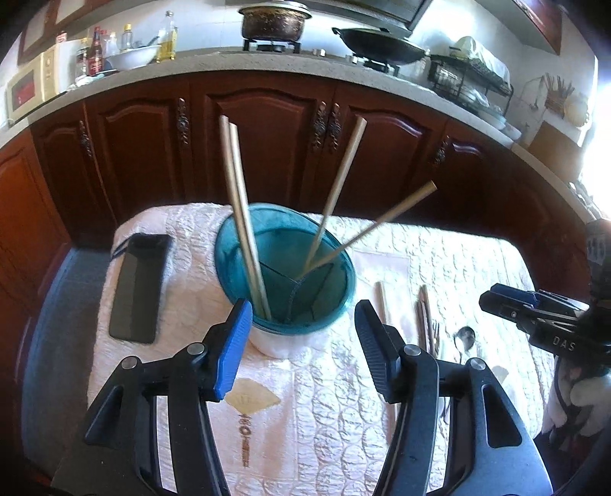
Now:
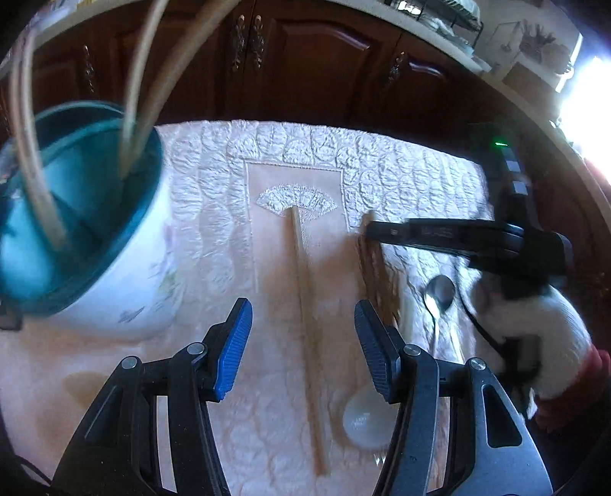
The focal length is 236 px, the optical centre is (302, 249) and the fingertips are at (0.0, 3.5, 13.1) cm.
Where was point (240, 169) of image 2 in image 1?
[350, 255]
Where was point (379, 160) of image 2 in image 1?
[431, 249]
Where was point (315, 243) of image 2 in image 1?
[393, 306]
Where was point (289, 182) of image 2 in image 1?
[378, 265]
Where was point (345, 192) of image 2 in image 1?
[410, 272]
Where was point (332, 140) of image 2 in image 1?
[404, 236]
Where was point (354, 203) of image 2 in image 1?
[416, 279]
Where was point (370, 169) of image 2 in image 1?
[426, 255]
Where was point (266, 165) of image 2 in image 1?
[365, 253]
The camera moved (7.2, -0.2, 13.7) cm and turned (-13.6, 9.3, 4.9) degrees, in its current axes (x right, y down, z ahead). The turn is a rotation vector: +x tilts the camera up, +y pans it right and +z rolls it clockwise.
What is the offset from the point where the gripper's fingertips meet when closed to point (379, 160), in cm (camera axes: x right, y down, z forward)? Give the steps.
Same point in image 1: (431, 249)
Lens distortion: too large to triangulate
Depth by eye ≈ 25.6 cm
Right of the camera ≈ 9.1 cm
Down from the camera ≈ -10.6 cm
Offset = (right, down, depth) − fingertips = (9.1, -10.6, 25.6) − (0.0, 3.5, 13.1) = (9.1, -14.1, 12.5) cm
Is that point where the fingertips would close? no
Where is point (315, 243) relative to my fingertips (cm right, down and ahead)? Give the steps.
Same point in image 1: (393, 306)
Lens distortion: too large to triangulate
Depth by eye ≈ 22.0 cm
Right of the camera = (x − centre x) × depth / focal length = (315 − 302) × 22.0 / 236 = 1.2 cm
Down from the camera = (y − centre y) × depth / focal length = (243 − 249) × 22.0 / 236 = -0.6 cm
Offset = (right, down, depth) − fingertips = (1.2, -0.6, 22.0) − (0.0, 3.5, 13.1) = (1.2, -4.1, 8.9) cm
Is that point where the fingertips would close? no
